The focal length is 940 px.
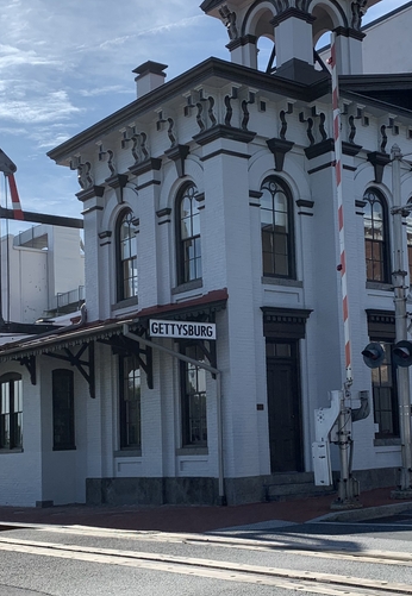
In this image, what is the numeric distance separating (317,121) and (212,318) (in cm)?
526

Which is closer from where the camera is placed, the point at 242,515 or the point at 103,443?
the point at 242,515

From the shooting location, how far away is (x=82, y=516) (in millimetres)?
18527

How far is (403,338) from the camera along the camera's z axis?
17.6 metres

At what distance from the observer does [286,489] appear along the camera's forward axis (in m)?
19.0

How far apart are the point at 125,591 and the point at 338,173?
10127 mm

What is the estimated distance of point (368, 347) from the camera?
1670 centimetres

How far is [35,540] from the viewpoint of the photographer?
13986 mm

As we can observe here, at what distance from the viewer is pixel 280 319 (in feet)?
64.3

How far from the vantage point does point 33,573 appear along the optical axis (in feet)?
35.0

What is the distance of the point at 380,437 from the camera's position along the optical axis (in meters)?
20.7

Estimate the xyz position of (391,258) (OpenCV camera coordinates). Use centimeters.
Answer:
(428, -91, 2166)

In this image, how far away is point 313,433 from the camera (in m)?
19.8

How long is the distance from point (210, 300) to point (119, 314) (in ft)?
15.6

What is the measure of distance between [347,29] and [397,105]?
2.37 m

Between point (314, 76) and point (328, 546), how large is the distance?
12.8m

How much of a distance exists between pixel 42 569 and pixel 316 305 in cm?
1082

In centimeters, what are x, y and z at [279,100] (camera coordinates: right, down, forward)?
(158, -426, 2017)

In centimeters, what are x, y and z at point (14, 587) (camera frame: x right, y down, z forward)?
(-197, 299, 985)

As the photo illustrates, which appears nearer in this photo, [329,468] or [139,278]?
[329,468]

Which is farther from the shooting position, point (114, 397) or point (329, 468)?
point (114, 397)
